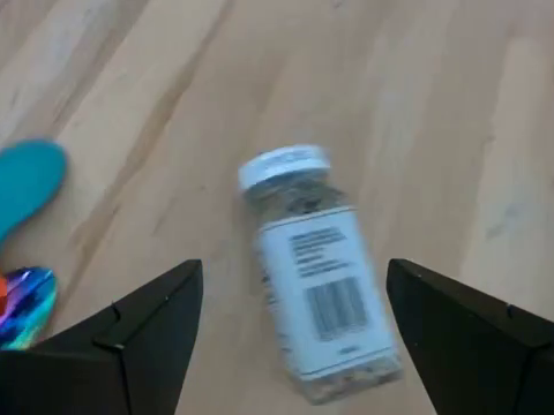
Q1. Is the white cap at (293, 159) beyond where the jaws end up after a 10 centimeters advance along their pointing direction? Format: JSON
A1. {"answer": false}

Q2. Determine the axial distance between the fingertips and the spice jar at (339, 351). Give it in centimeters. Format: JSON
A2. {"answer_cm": 2.0}

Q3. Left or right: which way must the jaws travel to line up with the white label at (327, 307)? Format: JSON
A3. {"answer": "right"}

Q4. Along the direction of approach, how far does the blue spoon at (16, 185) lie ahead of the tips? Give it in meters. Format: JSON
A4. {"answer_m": 0.075}

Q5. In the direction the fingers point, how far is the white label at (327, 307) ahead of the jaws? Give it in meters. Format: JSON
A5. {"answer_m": 0.029}

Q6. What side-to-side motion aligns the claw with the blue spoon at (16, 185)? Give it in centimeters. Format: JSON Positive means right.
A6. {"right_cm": -12.7}

